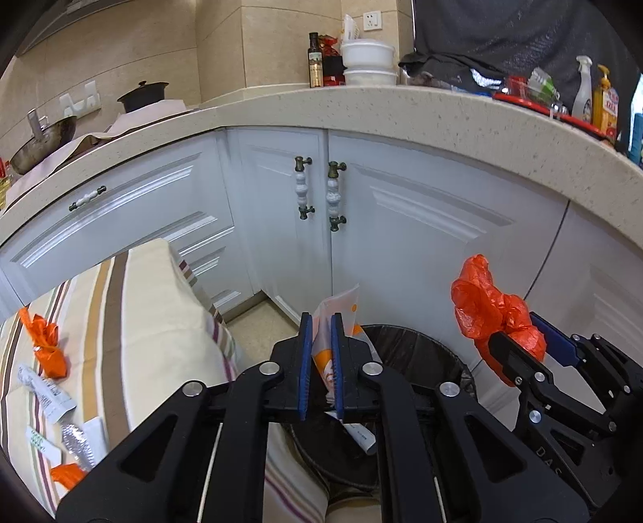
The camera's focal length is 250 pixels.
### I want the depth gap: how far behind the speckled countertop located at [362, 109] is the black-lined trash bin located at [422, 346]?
about 4.8 inches

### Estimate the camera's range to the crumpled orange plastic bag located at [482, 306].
about 5.4 inches

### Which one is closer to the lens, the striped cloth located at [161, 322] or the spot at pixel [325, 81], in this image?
the striped cloth located at [161, 322]

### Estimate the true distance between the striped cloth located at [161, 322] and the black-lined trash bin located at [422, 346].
about 14.8 inches

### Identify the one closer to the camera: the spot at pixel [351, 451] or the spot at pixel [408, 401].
the spot at pixel [408, 401]

